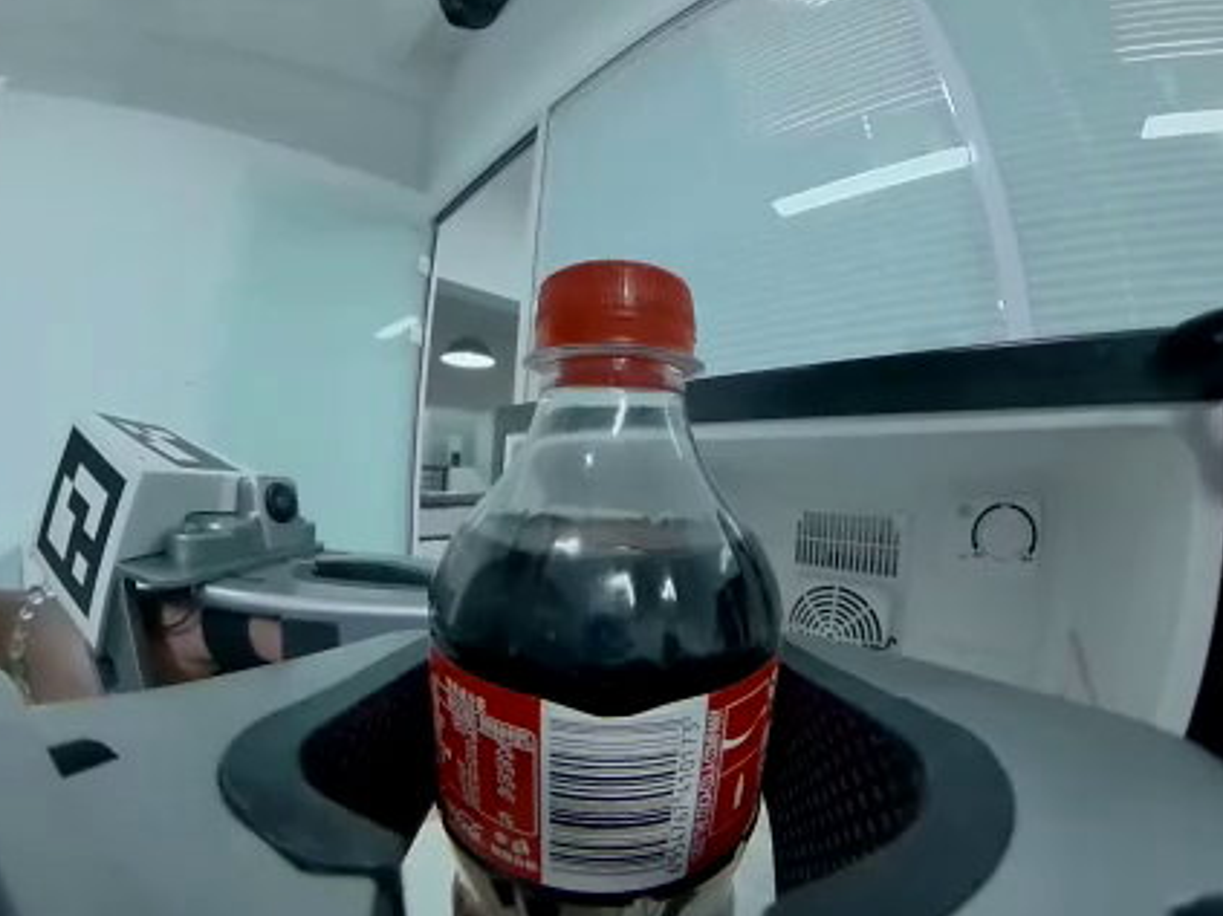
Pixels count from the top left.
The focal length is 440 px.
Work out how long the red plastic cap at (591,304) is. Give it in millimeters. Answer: About 32 mm
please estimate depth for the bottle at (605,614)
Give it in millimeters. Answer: About 66 mm
